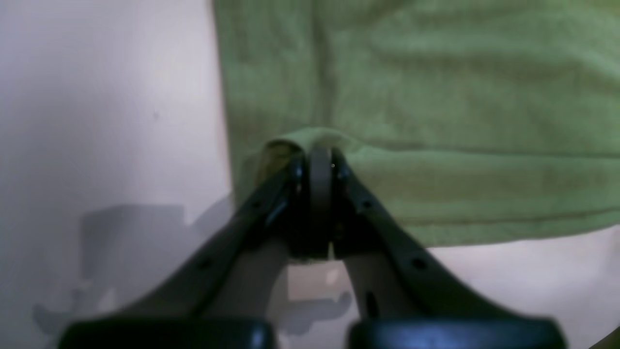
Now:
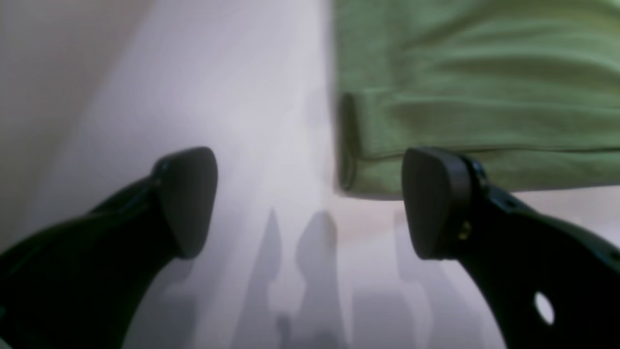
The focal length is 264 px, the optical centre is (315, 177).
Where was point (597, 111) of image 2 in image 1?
[553, 121]
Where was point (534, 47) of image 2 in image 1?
[496, 30]
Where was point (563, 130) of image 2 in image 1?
[511, 148]
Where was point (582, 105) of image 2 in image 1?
[538, 114]
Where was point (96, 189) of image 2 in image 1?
out of view
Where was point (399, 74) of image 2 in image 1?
[312, 71]
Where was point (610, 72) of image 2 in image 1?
[578, 67]
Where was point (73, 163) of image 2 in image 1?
out of view
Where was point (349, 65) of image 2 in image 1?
[238, 55]
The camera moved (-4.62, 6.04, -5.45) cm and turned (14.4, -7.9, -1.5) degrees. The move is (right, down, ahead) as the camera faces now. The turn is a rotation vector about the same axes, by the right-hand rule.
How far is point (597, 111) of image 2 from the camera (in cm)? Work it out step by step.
In image 1: (553, 121)
Lens distortion: too large to triangulate
Depth by eye ≈ 20.3 cm
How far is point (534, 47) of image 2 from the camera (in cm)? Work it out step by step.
In image 1: (496, 30)
Lens distortion: small
Without the rotation = (496, 30) rotated by (-14.4, 7.9, 1.5) degrees = (535, 102)
Parallax in y = 102 − 47 = 55 px
Pixels from centre = 102 − 177 = -75 px
Depth = (focal length × move down − pixels from centre × move ahead) ÷ parallax = (264 × 6.04 − (-75) × (-5.45)) ÷ 55 = (1594.56 − 408.75) ÷ 55 = 1185.81 ÷ 55 = 21.6 cm
